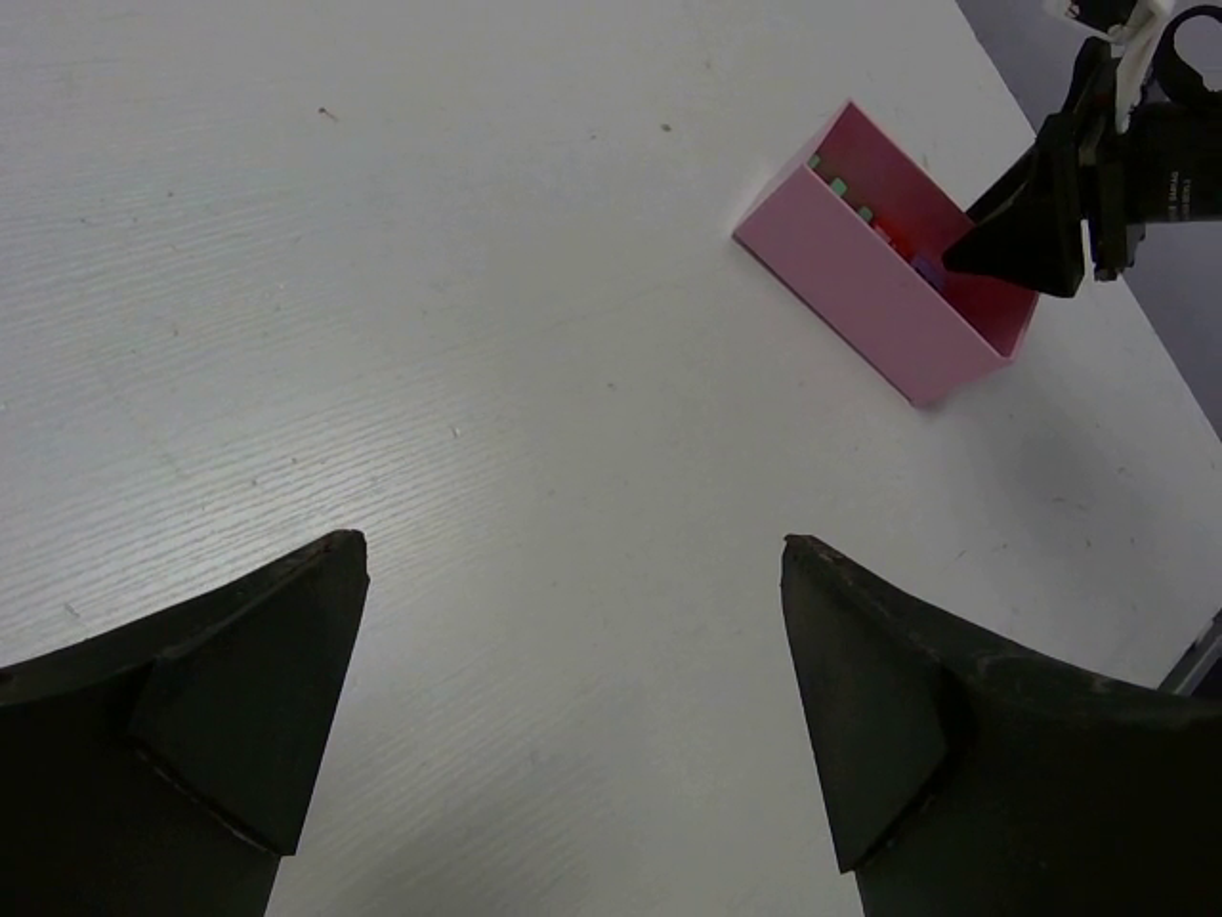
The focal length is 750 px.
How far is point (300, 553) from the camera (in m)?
0.130
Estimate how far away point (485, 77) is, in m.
0.424
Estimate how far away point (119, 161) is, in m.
0.328
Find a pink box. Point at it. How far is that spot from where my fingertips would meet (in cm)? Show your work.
Where the fingertips would meet: pixel (569, 550), depth ~ 14.9 cm
Pink box: pixel (860, 287), depth ~ 44.1 cm
Forward = object depth - fingertip depth = 44.1 - 14.9 = 29.2 cm
Right of the fingertips ~ 16.1 cm
Down from the fingertips ~ -12.2 cm
Straight-line distance = sqrt(forward**2 + right**2 + down**2) = sqrt(29.2**2 + 16.1**2 + (-12.2)**2) = 35.5 cm
